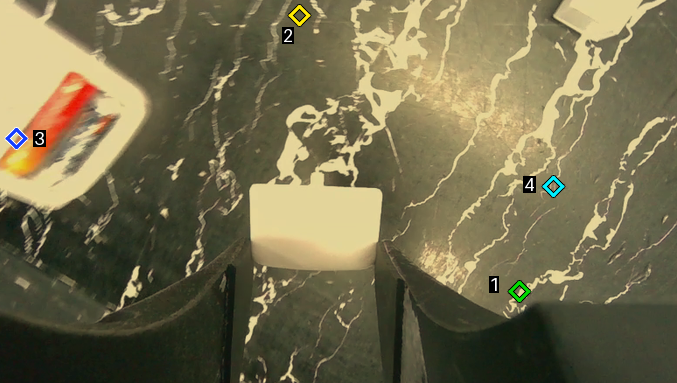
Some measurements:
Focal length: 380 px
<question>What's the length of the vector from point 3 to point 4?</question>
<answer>27 centimetres</answer>
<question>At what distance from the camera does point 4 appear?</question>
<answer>24 centimetres</answer>
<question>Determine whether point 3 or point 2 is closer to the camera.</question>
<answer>Point 3</answer>
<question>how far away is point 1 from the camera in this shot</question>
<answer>25 centimetres</answer>
